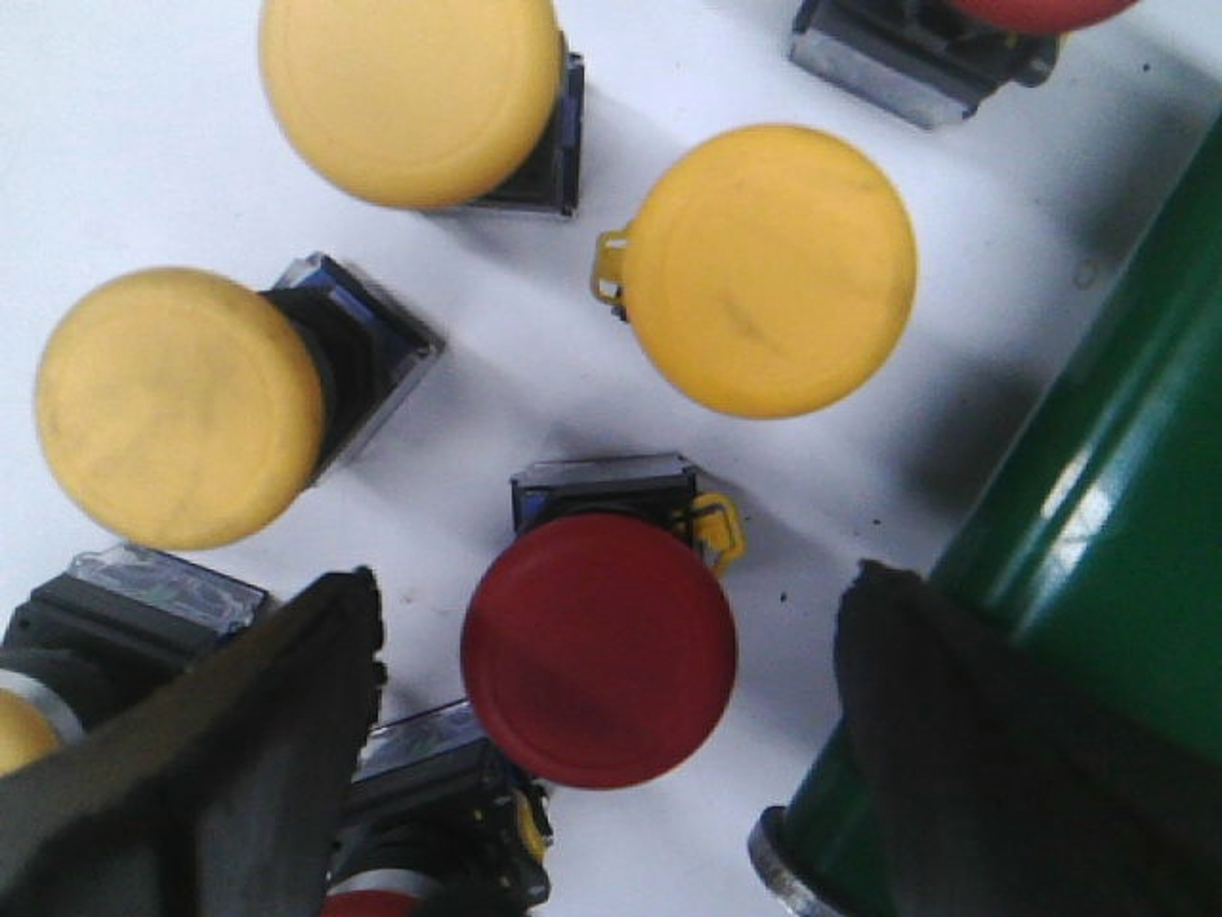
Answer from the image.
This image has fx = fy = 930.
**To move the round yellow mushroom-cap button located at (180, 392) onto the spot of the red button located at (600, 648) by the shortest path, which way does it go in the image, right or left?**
Right.

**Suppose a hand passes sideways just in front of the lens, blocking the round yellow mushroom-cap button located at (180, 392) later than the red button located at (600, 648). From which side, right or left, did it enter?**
Right.

